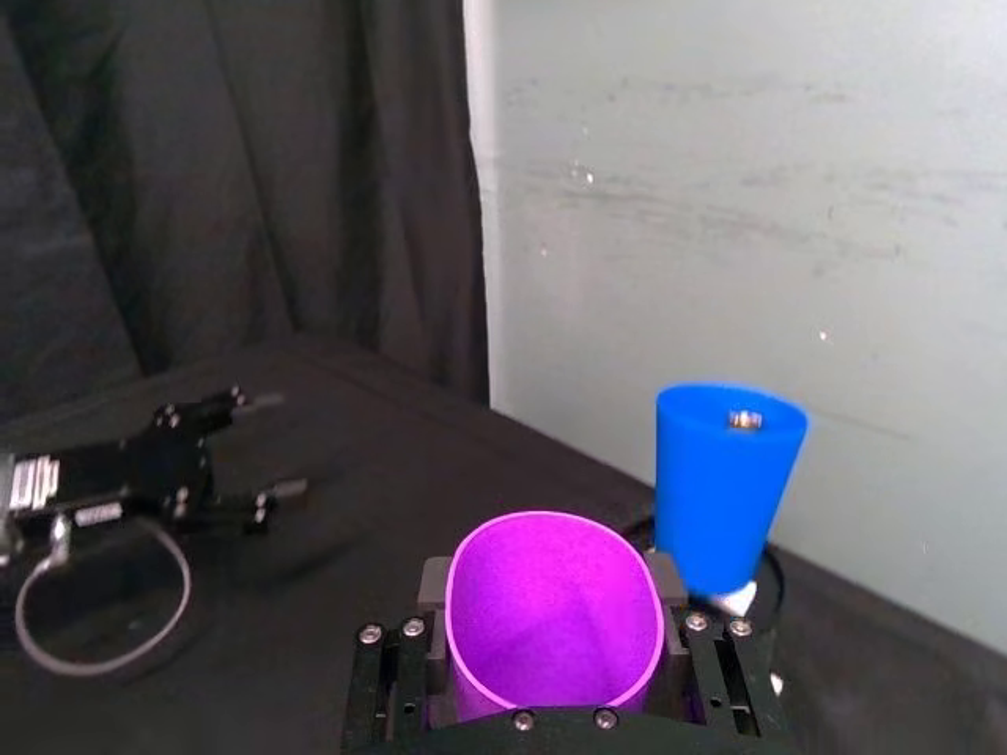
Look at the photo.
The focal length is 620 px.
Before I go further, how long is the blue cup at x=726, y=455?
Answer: about 91 mm
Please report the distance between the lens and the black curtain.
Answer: about 729 mm
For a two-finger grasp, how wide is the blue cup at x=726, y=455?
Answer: about 50 mm
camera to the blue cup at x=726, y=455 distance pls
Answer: about 240 mm
